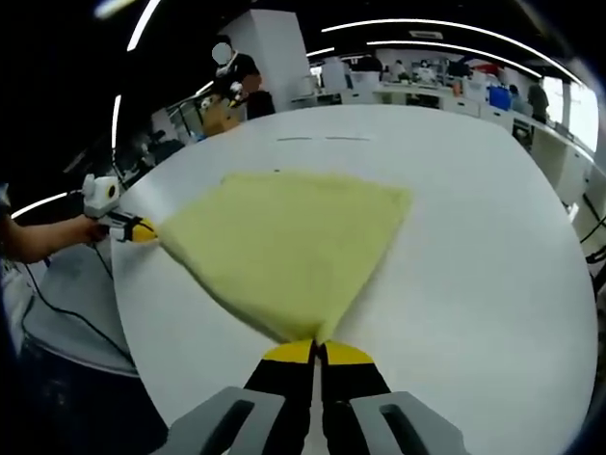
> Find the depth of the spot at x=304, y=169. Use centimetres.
36
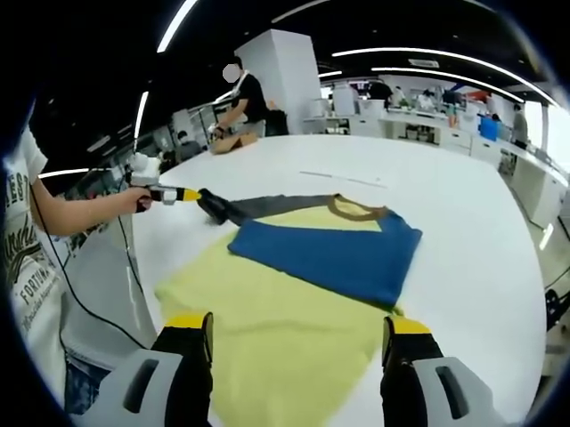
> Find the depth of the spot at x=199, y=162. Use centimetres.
127
